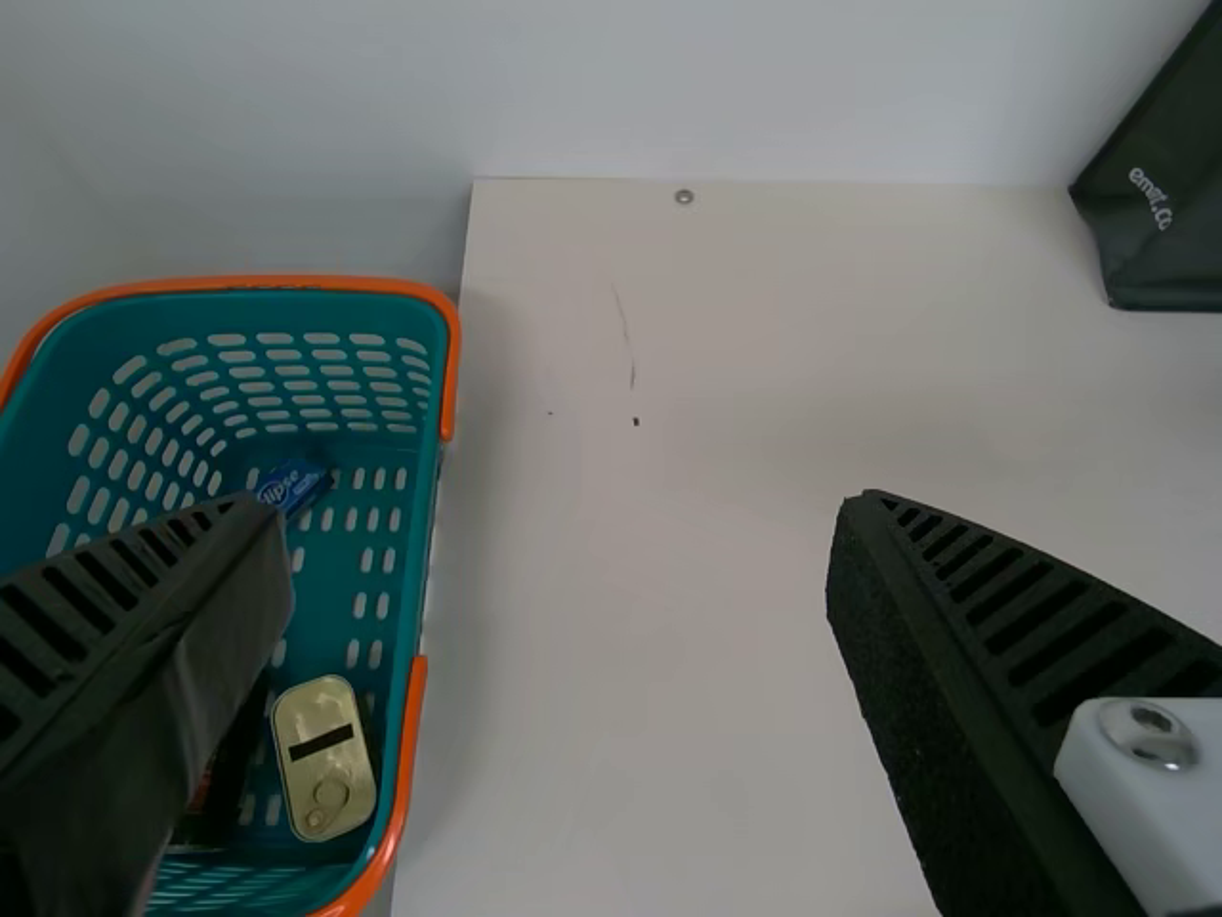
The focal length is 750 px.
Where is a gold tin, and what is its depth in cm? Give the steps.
Position in the image: (327, 759)
Opposite edges: (304, 682), (340, 836)
Span in pixels = sqrt((340 - 304)**2 + (836 - 682)**2) = 158 px
Physical span ~ 10.1 cm
Distance from the camera = focal length * physical span / span in pixels = 750 * 10.1 / 158 = 47.9 cm
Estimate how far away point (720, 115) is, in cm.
54.6
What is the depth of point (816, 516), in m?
0.470
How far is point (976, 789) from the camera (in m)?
0.070
